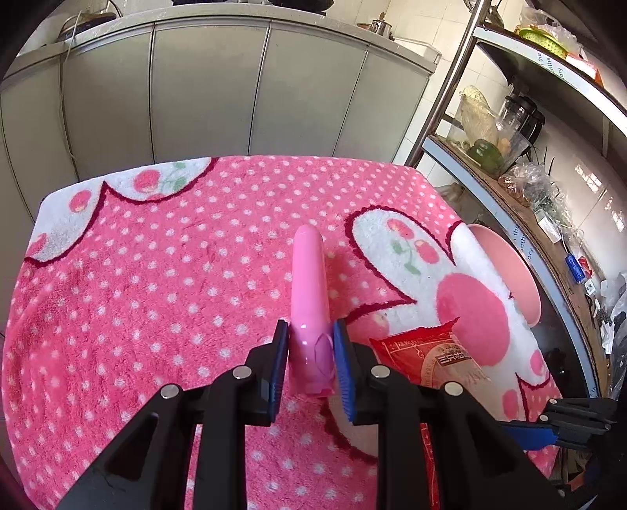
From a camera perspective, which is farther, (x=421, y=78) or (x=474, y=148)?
(x=421, y=78)

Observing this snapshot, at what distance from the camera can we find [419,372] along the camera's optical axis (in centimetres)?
11.1

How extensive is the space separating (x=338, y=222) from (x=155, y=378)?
0.638 feet

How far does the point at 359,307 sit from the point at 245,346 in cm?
8.6

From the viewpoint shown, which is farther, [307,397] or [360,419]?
[307,397]

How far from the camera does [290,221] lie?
20.8 cm

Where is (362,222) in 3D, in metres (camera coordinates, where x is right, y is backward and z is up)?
(0.051, -0.233, 0.044)

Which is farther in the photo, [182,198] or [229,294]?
[182,198]

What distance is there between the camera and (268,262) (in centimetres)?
17.6

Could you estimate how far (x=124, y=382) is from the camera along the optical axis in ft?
0.32

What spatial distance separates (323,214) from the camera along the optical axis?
226mm

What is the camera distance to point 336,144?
1.00 m

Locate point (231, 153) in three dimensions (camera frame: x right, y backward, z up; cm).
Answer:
(-32.3, -86.5, 46.1)

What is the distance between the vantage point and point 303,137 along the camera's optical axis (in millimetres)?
923

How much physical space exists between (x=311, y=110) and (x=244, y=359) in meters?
0.97

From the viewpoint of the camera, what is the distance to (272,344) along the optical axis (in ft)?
0.33

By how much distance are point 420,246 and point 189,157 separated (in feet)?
3.03
